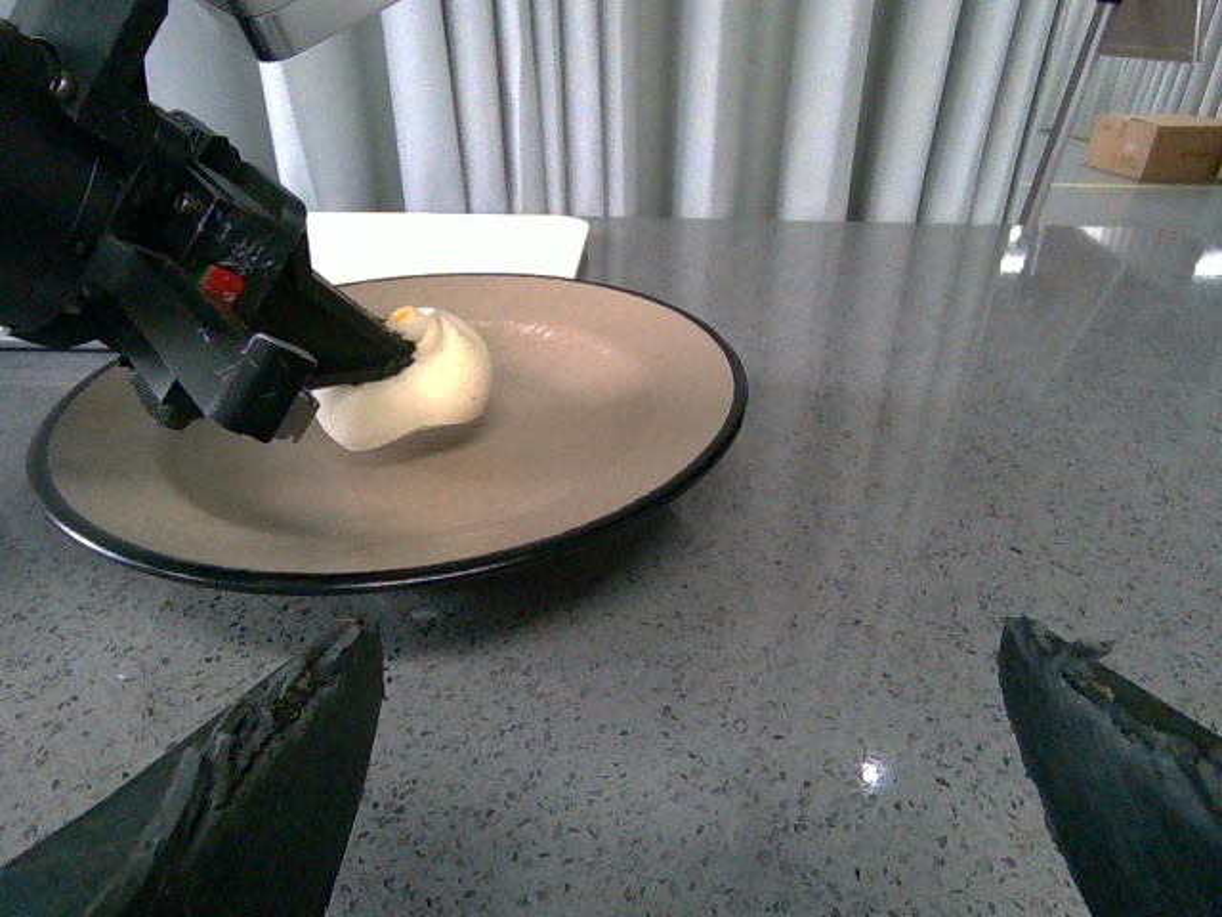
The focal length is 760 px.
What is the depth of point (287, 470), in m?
0.270
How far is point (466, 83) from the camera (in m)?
0.611
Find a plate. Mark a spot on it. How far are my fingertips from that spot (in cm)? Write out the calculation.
Where the fingertips would meet: at (671, 638), depth: about 10.0 cm
Plate: at (573, 459), depth: about 27.9 cm
Ahead = object depth - fingertip depth = 27.9 - 10.0 = 17.9 cm
Right of the fingertips: about -2.2 cm
Down from the fingertips: about -2.5 cm
Straight-line distance = sqrt(ahead^2 + right^2 + down^2) = sqrt(17.9^2 + (-2.2)^2 + (-2.5)^2) = 18.2 cm
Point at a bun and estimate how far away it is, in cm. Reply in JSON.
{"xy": [430, 379], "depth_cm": 24.3}
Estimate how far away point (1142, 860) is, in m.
0.076
